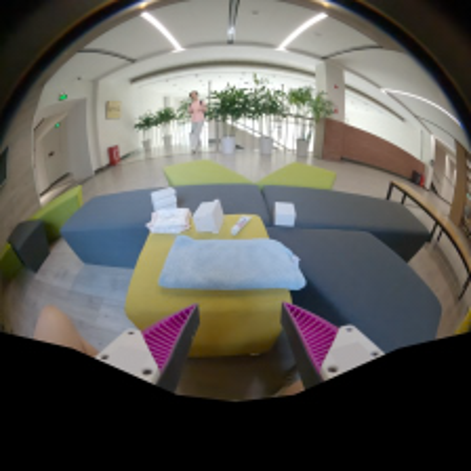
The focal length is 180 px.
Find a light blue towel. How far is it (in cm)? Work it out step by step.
Position in the image: (232, 265)
Edge pixels: (165, 262), (297, 262)
Size in the image = 297 - 165 = 132 px
True size ≈ 35.6 cm
Distance = focal length * true size / size in the image = 180 * 35.6 / 132 = 48.5 cm
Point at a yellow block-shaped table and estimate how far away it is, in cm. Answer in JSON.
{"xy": [211, 316], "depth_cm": 39.5}
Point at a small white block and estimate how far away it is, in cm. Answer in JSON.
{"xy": [284, 213], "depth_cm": 71.9}
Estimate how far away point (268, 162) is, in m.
3.395
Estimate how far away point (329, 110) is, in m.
3.198
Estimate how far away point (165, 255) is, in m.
0.528
